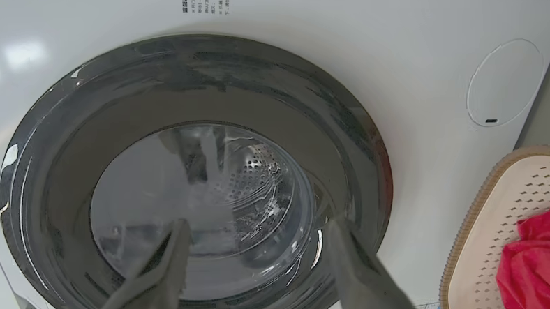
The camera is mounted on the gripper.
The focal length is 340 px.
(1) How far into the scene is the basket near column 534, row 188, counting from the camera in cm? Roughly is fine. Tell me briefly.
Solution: The basket near column 534, row 188 is at a depth of 41 centimetres.
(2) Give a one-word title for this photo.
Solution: Laundry
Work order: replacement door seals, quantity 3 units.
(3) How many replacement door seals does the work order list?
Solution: The work order lists 3 units.
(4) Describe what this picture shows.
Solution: A white front-loading washing machine with a dark round door is seen close up, with a light perforated basket holding pinkish-red fabric at the right edge.
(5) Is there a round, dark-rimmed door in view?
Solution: Yes, there is.
